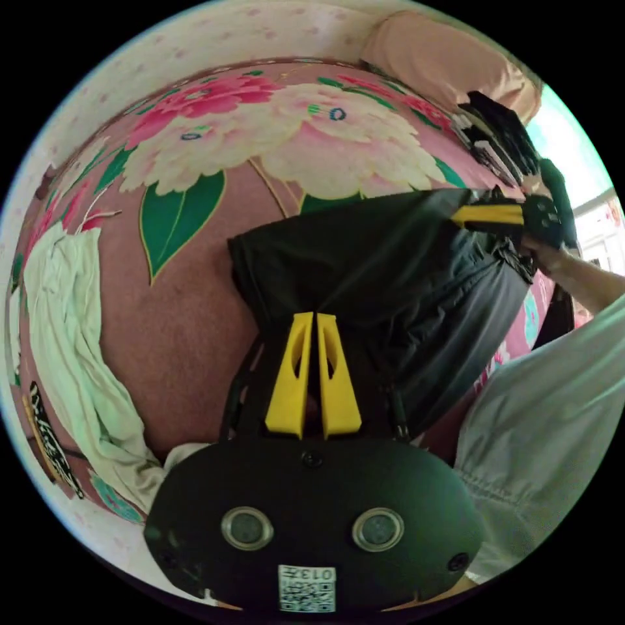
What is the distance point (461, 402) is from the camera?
0.220 metres

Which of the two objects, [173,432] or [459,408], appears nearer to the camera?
[173,432]

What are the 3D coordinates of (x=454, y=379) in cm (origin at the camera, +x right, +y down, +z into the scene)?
(19.9, 8.8, 20.8)

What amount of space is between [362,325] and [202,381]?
0.190m

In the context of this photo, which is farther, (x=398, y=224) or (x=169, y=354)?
(x=398, y=224)

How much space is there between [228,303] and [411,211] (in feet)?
0.976

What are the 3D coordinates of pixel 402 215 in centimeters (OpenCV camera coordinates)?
(13.5, -15.7, 23.6)

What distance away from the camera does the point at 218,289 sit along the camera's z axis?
19.3cm

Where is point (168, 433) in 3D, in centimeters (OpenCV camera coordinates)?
(-18.3, 14.4, 15.8)

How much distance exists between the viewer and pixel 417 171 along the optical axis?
0.283 meters

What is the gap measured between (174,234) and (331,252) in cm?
21.9

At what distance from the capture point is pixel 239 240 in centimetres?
18.9

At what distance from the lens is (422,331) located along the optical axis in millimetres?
207

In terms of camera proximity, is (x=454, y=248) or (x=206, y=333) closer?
(x=206, y=333)

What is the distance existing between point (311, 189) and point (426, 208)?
7.71 inches

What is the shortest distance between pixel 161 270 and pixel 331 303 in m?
0.223

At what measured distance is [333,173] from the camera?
24.5 cm

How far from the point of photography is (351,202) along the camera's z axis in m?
0.238

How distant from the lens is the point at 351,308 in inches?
7.87

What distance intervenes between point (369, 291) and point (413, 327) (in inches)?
2.83

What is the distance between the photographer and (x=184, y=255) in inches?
7.59
